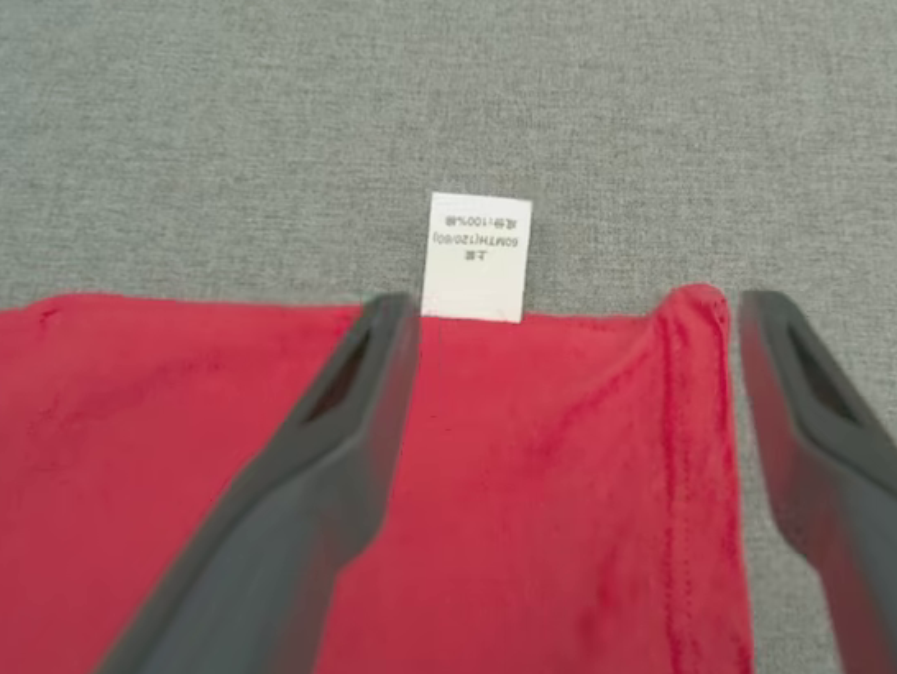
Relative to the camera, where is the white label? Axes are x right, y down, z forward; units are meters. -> (-0.017, 0.002, 0.211)
